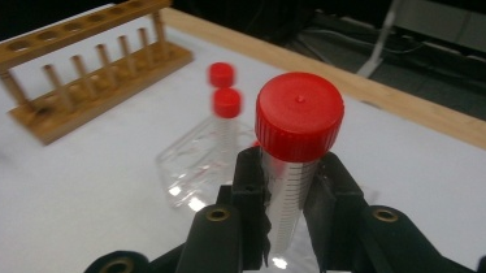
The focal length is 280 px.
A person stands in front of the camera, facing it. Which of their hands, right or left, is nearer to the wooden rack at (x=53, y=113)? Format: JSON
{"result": "right"}
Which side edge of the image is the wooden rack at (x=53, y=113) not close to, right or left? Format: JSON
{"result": "right"}
